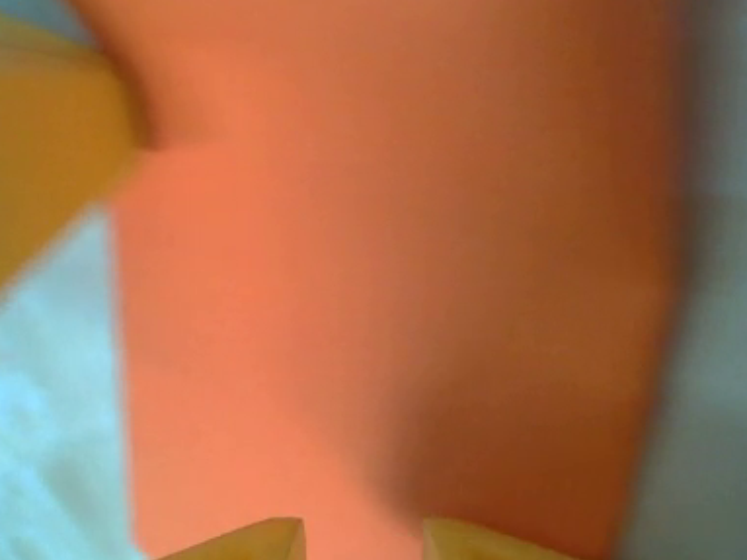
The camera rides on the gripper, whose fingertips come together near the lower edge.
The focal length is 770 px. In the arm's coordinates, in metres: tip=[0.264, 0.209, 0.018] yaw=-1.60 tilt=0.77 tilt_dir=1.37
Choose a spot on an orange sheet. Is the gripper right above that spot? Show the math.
Orange sheet: at (385, 6)
Spot straight below the gripper: (403, 527)
Offset right in the image ~ 0.000 m
Offset up in the image ~ 0.063 m
Image right, in the arm's axes = (cos(yaw), sin(yaw)) = (cos(-1.60), sin(-1.60)) = (-0.029, -1.000)
Image up, in the arm's axes = (-sin(yaw), cos(yaw)) = (1.000, -0.029)
Move = offset right * image right + offset up * image up = 0.000 * (-0.029, -1.000) + 0.063 * (1.000, -0.029) = (0.063, -0.002) m
Target = tip + move = (0.264, 0.209) + (0.063, -0.002) = (0.327, 0.207) m
Length of the move = sqrt(0.063**2 + (-0.002)**2) = 0.063 m
Lined up (within 0.02 m)? 0.063 >= 0.02, so no
